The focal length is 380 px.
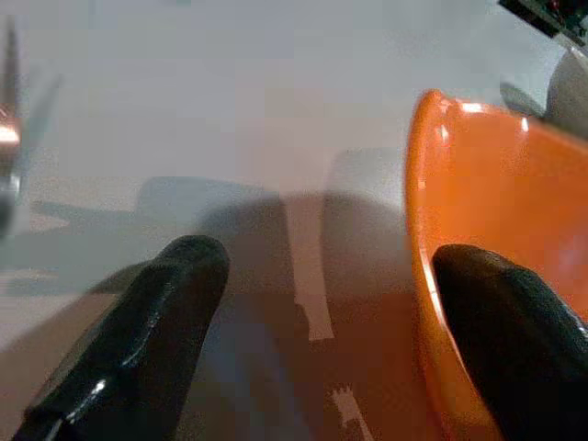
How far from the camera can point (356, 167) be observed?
17.6 centimetres

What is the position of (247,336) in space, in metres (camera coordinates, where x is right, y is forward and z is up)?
(-0.013, 0.102, -0.032)

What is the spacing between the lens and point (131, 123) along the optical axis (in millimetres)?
126

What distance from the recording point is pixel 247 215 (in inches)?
5.09

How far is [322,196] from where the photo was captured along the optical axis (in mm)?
153

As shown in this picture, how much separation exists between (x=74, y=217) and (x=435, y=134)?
10.5cm

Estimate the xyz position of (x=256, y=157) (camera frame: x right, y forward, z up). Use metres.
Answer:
(-0.016, 0.147, 0.024)

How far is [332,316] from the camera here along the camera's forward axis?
12.0cm

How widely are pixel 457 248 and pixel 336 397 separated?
0.172 feet

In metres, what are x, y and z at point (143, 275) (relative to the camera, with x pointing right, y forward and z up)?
(-0.030, 0.073, -0.011)

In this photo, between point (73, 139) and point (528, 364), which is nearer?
point (528, 364)

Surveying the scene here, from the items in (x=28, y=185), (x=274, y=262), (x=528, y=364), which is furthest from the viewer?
(x=274, y=262)

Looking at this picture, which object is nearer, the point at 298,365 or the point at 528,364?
the point at 528,364

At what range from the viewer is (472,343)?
79 millimetres

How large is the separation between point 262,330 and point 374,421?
40 millimetres

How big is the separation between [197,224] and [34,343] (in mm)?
52

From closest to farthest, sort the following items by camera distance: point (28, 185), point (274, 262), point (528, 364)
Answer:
point (528, 364)
point (28, 185)
point (274, 262)

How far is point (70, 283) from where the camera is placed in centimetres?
9.3

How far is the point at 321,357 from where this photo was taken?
0.358ft

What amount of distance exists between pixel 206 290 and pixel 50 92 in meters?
0.09

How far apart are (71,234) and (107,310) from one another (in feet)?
0.15

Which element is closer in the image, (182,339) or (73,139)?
(182,339)

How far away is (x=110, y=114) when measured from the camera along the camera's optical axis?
124 millimetres
